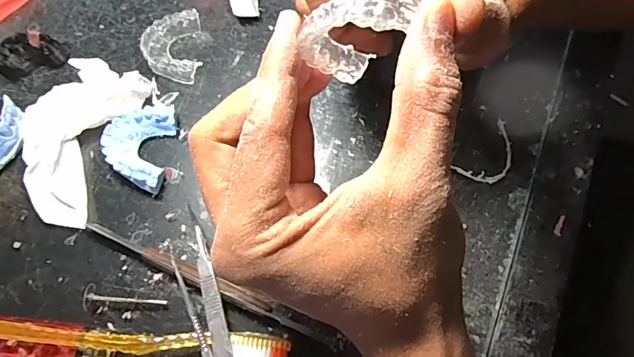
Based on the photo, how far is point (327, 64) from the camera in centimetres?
17.7

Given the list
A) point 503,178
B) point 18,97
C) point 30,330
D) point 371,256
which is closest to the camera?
point 371,256

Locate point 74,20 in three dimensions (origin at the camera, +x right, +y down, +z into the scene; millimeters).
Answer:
(-187, -122, 333)

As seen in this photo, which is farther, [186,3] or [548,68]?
[186,3]

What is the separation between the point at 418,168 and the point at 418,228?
0.78 inches

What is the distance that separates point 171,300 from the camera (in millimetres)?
261

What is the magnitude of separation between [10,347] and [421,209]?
250 millimetres

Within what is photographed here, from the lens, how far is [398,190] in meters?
0.137

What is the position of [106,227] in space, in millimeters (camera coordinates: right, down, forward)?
(-135, 31, 275)

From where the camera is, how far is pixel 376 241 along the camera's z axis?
0.470 ft

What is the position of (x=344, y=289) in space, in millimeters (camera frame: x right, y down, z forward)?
(10, 38, 147)

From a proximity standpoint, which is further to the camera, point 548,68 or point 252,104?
point 548,68

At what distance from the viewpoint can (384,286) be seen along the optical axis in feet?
0.477

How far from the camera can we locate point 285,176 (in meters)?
0.150

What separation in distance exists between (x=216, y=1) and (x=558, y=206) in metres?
0.284

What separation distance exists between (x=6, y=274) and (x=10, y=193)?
54 millimetres

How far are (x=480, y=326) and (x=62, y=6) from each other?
377 millimetres

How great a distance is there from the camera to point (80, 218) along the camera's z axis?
27.8 cm

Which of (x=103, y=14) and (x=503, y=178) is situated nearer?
(x=503, y=178)

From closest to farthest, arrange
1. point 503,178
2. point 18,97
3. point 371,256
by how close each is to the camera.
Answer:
1. point 371,256
2. point 503,178
3. point 18,97

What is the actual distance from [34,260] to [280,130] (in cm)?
21.8

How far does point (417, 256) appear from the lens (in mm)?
143

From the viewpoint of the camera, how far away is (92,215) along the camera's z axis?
0.923 ft
